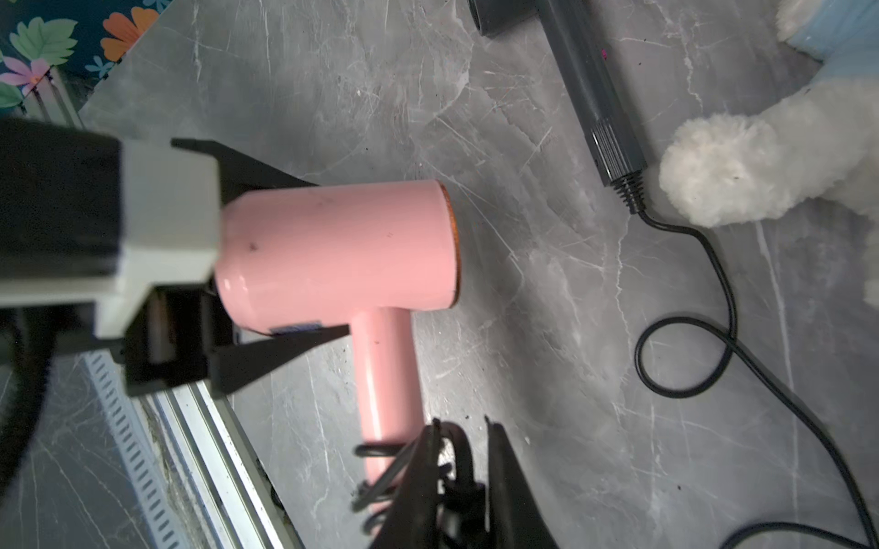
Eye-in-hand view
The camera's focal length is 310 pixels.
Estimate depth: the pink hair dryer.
15.0 cm
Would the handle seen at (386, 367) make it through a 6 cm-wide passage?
yes
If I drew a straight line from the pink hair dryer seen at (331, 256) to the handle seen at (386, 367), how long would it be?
6.1 cm
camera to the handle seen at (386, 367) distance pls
16.3 cm
